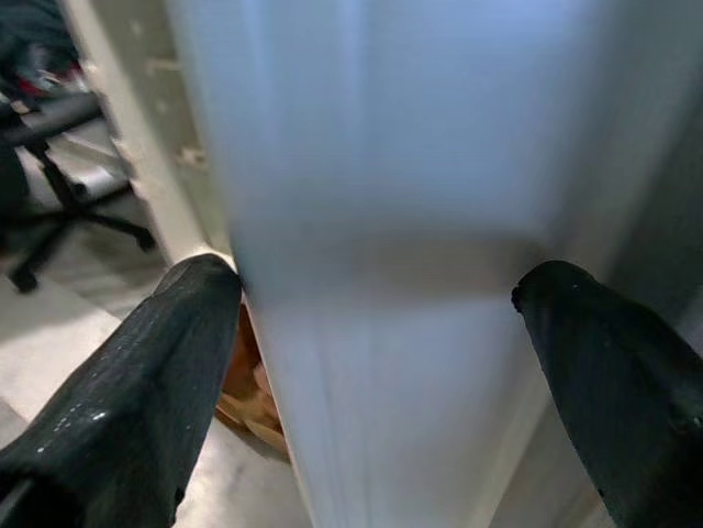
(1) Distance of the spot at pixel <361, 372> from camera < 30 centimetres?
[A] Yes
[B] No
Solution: [A]
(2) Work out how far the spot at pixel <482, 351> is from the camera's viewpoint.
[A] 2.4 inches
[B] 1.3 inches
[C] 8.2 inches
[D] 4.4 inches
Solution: [D]
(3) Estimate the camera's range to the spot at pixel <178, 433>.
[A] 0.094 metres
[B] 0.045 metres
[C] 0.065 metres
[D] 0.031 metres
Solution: [C]
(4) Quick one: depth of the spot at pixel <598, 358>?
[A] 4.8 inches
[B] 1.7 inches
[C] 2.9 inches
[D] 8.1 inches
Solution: [C]
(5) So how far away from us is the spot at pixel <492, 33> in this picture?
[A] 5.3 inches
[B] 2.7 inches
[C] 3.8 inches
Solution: [B]
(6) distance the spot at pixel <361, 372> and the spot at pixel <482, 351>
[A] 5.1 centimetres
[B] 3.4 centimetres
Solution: [B]
